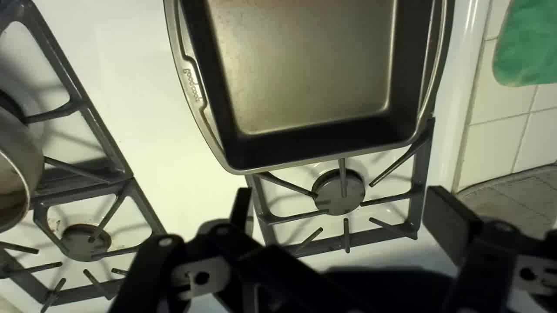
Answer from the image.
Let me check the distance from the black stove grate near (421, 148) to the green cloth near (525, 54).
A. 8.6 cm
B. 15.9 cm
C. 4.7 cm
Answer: B
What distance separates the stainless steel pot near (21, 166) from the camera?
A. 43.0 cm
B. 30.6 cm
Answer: B
